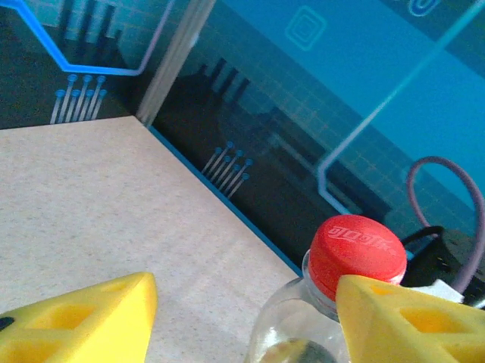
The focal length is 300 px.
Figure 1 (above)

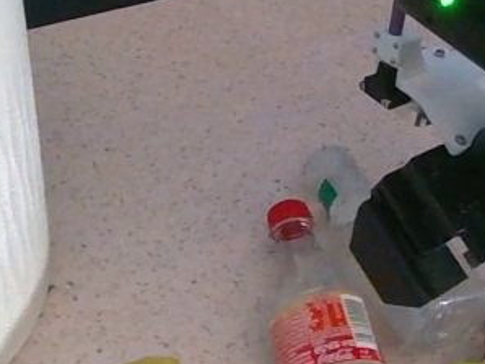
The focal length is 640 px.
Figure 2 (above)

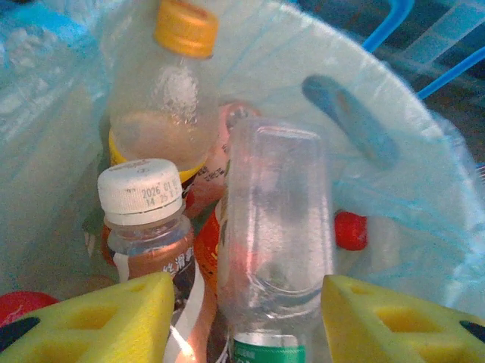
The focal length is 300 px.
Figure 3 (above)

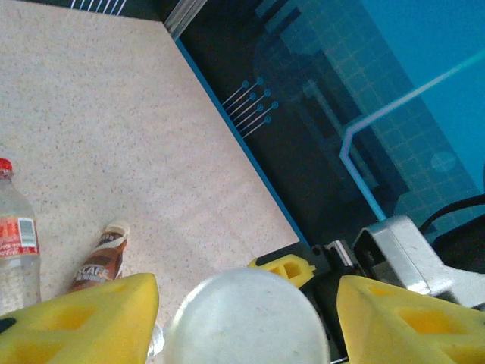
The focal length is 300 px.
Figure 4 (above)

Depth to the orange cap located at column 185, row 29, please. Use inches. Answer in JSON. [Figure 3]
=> {"answer_in": 5.3}
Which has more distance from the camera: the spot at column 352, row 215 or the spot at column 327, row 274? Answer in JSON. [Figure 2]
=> {"answer": "spot at column 352, row 215"}
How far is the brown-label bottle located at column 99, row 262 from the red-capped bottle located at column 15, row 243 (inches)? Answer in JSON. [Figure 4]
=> {"answer_in": 3.7}
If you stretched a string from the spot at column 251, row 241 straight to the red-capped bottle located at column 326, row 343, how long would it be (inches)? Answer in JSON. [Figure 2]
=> {"answer_in": 5.1}
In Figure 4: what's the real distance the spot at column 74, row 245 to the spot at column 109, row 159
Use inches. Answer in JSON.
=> {"answer_in": 6.3}
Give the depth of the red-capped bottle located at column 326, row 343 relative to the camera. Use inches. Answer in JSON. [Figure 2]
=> {"answer_in": 13.6}
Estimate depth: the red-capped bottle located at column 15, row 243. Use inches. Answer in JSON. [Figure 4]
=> {"answer_in": 12.3}
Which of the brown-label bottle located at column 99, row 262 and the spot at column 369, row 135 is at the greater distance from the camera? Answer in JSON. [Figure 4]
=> {"answer": "spot at column 369, row 135"}
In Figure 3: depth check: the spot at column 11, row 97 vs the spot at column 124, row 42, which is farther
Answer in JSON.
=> {"answer": "spot at column 124, row 42"}
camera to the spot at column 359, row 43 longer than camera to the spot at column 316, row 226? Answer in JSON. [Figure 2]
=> {"answer": true}
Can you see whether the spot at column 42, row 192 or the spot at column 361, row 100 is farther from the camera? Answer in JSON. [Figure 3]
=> {"answer": "spot at column 361, row 100"}
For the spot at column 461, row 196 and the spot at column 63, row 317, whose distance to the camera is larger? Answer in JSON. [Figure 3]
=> {"answer": "spot at column 461, row 196"}
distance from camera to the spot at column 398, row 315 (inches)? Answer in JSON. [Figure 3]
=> {"answer_in": 2.7}
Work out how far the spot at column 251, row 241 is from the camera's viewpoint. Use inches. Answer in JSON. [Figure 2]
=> {"answer_in": 18.0}
